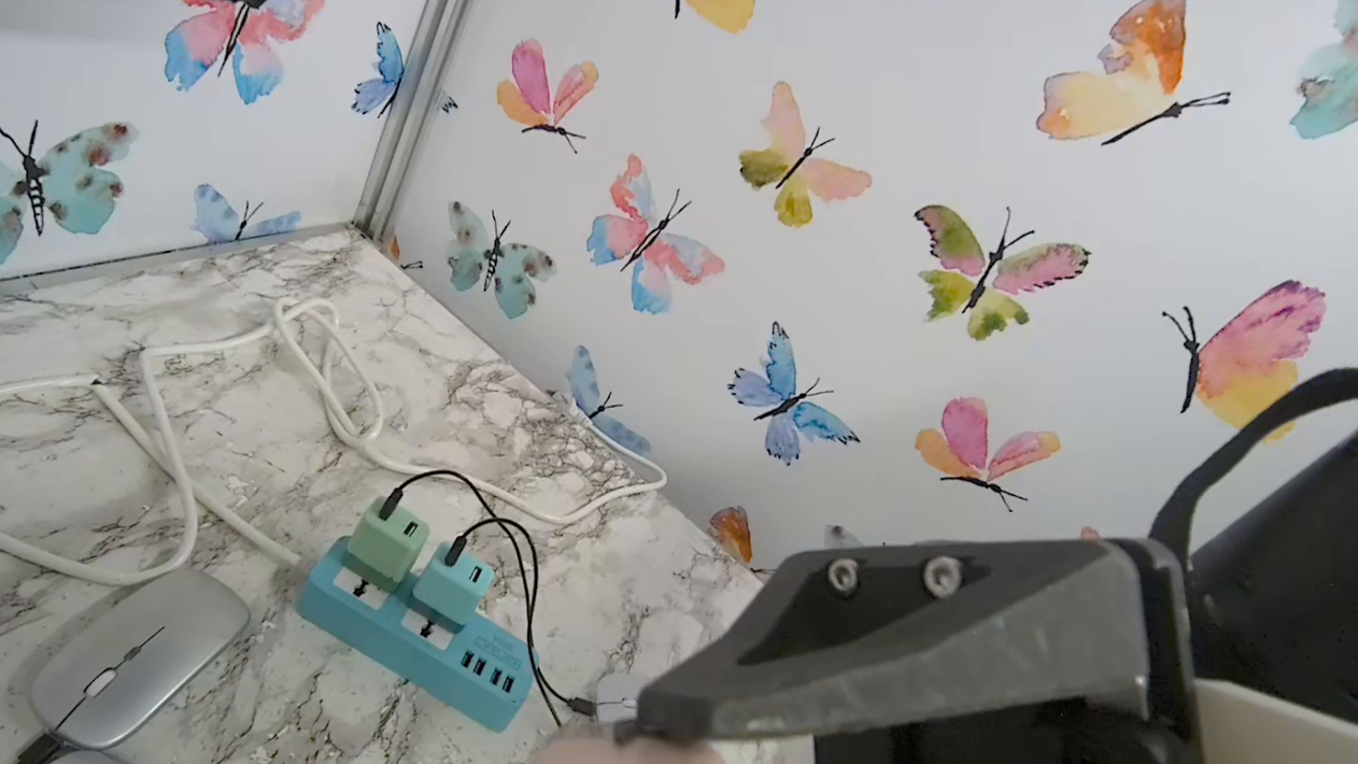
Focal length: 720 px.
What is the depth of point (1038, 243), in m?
0.638
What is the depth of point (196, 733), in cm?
39.2
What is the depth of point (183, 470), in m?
0.479
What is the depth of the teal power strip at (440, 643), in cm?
46.1
